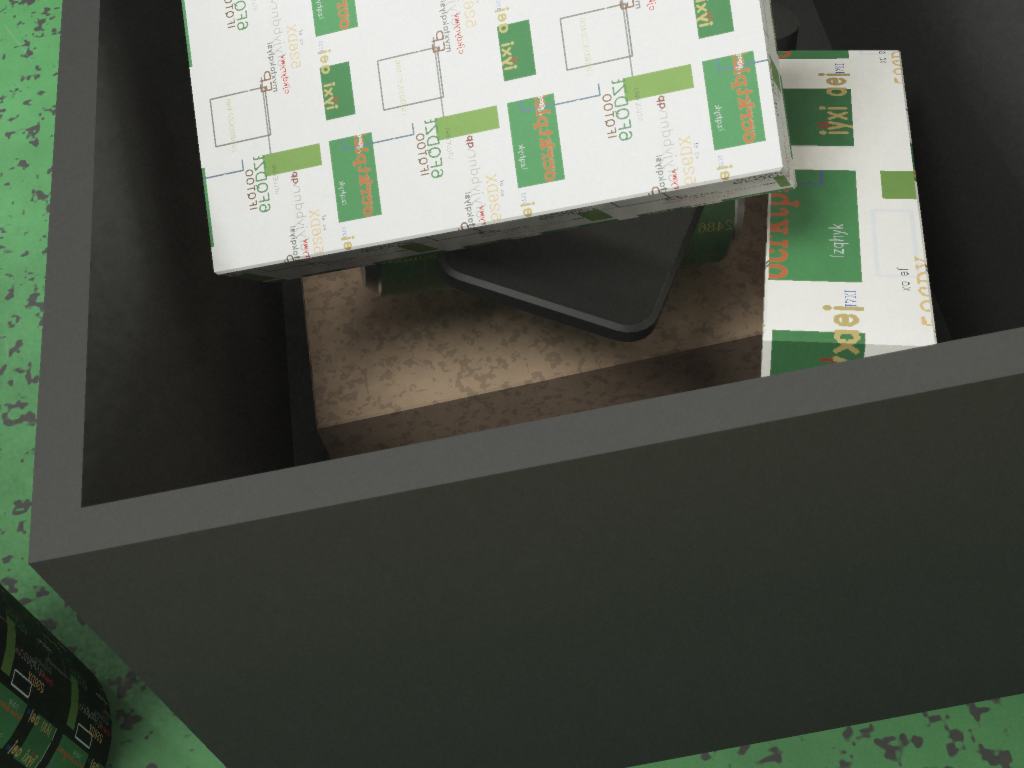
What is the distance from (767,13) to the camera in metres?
0.376

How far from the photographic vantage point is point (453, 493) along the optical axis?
296 mm

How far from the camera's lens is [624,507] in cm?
31.3

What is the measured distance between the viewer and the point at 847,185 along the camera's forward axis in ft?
1.405

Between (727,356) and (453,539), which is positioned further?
(727,356)

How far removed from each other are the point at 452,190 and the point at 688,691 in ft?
0.565

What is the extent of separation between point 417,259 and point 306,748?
0.532 feet

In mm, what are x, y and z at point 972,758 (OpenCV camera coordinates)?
(159, 129, 461)

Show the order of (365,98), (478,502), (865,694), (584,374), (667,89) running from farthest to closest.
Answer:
(584,374) > (865,694) > (365,98) > (667,89) > (478,502)

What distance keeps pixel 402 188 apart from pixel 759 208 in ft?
0.587

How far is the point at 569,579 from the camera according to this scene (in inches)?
13.41

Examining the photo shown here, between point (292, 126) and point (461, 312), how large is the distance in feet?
0.410

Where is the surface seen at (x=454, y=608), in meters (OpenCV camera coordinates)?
(-0.015, 0.058, 0.345)

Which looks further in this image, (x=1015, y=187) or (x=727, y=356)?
(x=727, y=356)

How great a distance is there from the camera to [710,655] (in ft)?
1.305

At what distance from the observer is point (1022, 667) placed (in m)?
0.448

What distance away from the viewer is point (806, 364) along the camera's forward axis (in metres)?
0.374

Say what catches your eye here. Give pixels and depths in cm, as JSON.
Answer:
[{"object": "box", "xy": [845, 218], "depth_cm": 41.3}]
